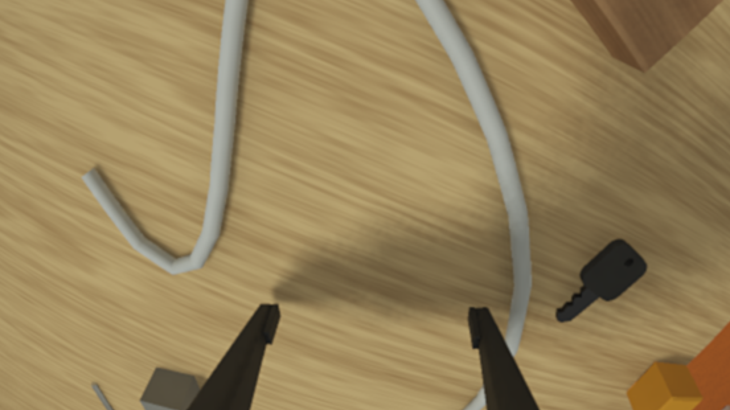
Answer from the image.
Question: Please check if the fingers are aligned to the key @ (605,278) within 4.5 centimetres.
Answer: no

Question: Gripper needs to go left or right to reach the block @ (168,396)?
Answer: left

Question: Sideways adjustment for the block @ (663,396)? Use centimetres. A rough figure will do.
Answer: 14 centimetres to the right

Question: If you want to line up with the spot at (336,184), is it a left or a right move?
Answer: left

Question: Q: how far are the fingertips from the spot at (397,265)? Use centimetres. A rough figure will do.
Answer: approximately 2 centimetres

